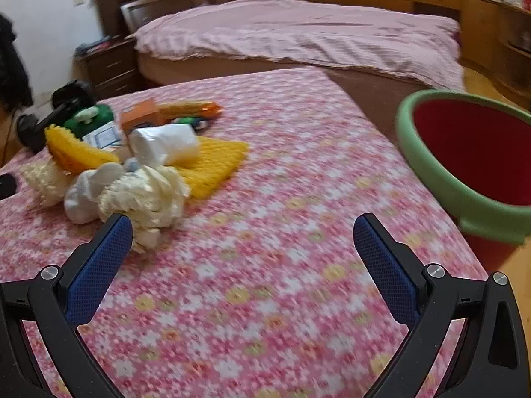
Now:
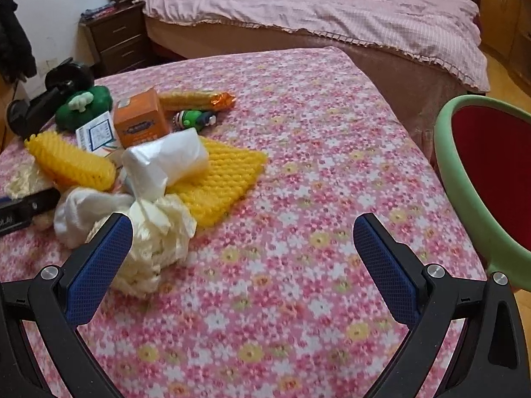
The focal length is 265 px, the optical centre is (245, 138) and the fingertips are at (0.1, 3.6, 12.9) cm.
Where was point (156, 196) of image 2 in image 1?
[157, 165]
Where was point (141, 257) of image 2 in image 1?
[143, 206]
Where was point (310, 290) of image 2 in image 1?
[287, 240]
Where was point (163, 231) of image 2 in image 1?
[163, 187]
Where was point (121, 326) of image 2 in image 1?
[121, 282]
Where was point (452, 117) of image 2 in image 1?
[414, 107]
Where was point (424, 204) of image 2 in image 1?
[387, 173]
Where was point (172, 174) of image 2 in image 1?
[169, 152]
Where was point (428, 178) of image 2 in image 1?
[391, 154]
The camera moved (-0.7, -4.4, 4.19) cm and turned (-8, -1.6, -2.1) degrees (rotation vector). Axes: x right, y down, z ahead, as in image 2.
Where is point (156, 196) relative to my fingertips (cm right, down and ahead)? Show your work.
In image 1: (157, 165)
Lens distortion: small
With the camera's turn undone = (157, 165) rotated by (8, 1.6, 2.1) degrees = (165, 125)
Shift in y = 125 - 196 = -71 px
Pixels from centre = 125 - 138 = -13 px
Depth = (focal length · move down - pixels from centre · move ahead) / shift = (265 · (-4.4) - (-13) · 4.19) / (-71) = (-1166 - (-54.47)) / (-71) = -1111.53 / (-71) = 15.7 cm
Right of the camera ≈ -5.6 cm
Down from the camera ≈ 3.7 cm
From the fingertips = (right, down, depth) - fingertips = (-5.6, 3.7, 15.7) - (0.1, 3.6, 12.9) = (-5.7, 0.1, 2.8) cm
Between the fingers? no
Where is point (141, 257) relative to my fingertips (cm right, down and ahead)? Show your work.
In image 1: (143, 206)
Lens distortion: too large to triangulate
Depth by eye ≈ 12.1 cm
Right of the camera ≈ -5.4 cm
Down from the camera ≈ 6.2 cm
From the fingertips = (right, down, depth) - fingertips = (-5.4, 6.2, 12.1) - (0.1, 3.6, 12.9) = (-5.5, 2.6, -0.8) cm
Between the fingers? no
